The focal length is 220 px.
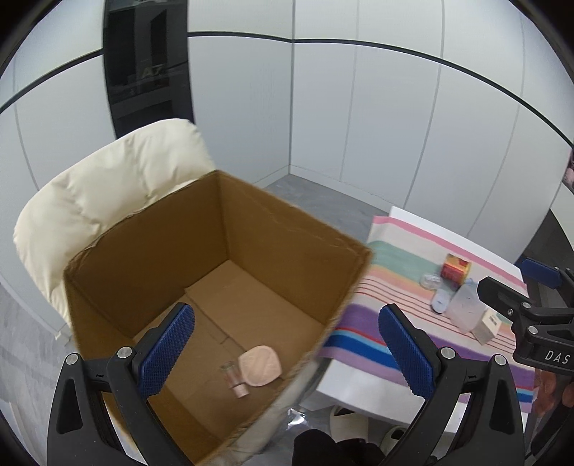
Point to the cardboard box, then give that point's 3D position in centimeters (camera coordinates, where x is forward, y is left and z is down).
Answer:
(215, 272), at (44.9, 14.7, 6.4)

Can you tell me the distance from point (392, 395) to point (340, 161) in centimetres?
135.3

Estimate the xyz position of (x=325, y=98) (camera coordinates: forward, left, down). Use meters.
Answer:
(1.127, -0.248, -0.888)

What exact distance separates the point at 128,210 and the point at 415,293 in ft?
2.073

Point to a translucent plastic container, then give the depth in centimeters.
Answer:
[465,308], 31.1 centimeters

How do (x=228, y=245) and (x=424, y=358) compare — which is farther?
(x=228, y=245)

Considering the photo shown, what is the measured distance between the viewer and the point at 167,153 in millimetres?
413

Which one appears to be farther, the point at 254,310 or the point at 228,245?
the point at 228,245

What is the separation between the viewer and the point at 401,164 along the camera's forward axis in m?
1.088

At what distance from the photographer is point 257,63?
89.3 centimetres

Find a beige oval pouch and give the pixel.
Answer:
[261,366]

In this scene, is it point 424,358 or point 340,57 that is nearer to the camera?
point 424,358

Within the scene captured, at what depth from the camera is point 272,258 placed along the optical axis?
0.377 m

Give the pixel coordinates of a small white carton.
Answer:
(489,325)

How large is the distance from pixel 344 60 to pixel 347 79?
0.120 metres

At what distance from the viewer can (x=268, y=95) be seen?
109.9cm

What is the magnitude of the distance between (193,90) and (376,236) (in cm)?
93.5

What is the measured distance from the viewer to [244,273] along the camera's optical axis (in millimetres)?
460

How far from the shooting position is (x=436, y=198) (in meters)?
1.051

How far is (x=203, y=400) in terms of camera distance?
0.875ft

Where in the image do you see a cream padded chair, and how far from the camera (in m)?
(108, 194), 0.337 m

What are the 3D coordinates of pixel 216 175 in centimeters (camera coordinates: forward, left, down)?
(33.6, 11.2, -11.0)

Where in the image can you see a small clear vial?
(235,381)
